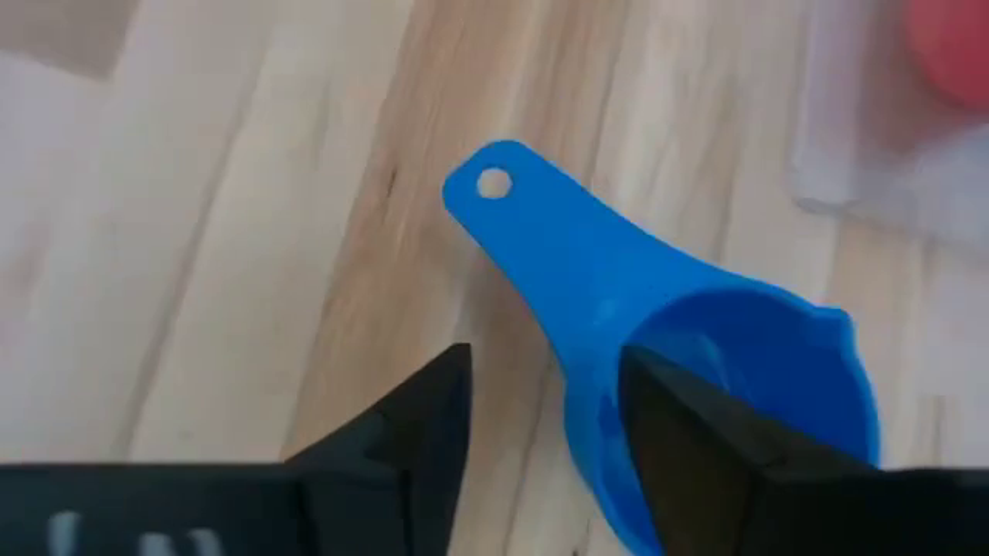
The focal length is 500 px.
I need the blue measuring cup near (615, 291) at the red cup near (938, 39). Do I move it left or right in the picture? Right
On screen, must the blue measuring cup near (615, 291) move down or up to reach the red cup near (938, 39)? Up
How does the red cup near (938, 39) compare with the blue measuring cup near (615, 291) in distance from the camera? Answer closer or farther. Farther
